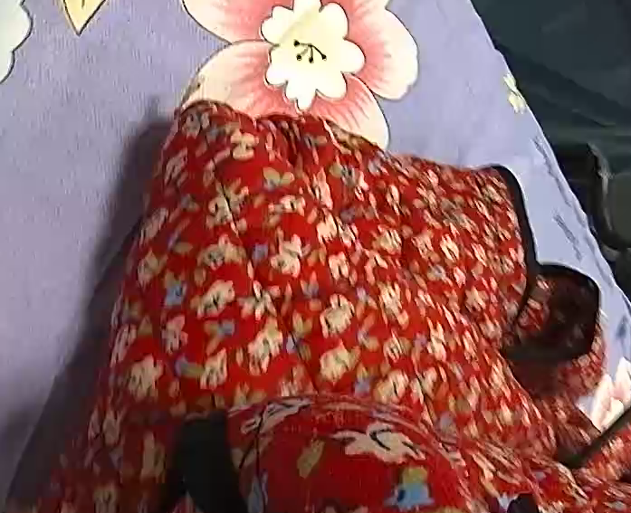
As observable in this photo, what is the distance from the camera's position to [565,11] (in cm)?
72.1

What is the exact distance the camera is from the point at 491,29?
0.842m

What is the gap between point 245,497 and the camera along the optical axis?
0.316 ft

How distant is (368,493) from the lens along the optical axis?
8.3 cm

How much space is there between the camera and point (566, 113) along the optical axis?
32.45 inches

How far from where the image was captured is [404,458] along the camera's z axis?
8.8cm

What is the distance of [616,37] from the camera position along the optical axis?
26.68 inches

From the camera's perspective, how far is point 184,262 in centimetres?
17.2

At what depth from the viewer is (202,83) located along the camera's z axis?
0.821 feet
